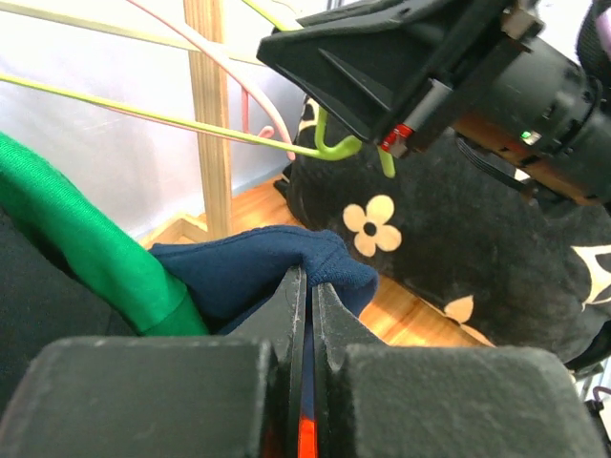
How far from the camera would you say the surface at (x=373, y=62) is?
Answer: 0.184 m
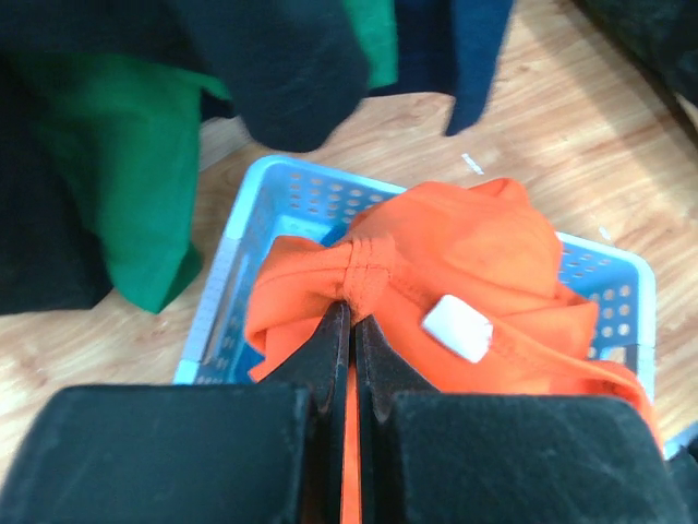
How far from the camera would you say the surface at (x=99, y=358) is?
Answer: 0.317 m
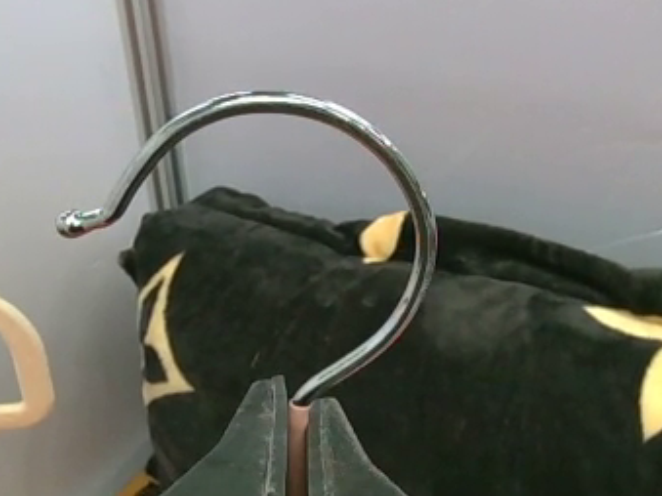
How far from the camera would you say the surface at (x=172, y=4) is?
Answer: 0.702 m
